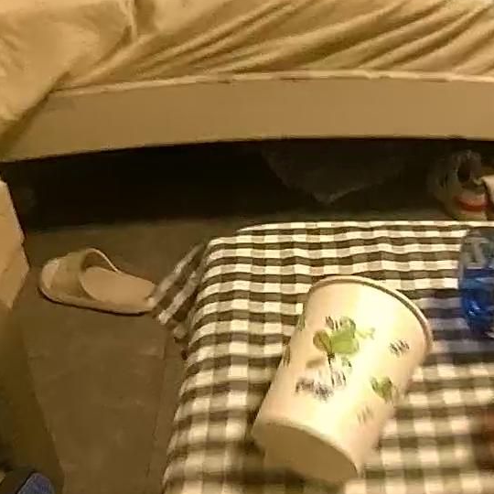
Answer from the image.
[INFO] viewer distance to the white paper cup: 254 mm.
[INFO] gripper opening for the white paper cup: 57 mm.
[INFO] longest extent of the white paper cup: 100 mm.
